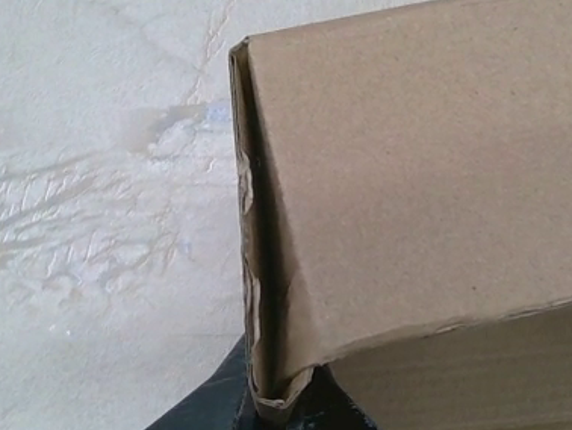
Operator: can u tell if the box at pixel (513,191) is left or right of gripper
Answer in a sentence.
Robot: The box at pixel (513,191) lies to the gripper's right.
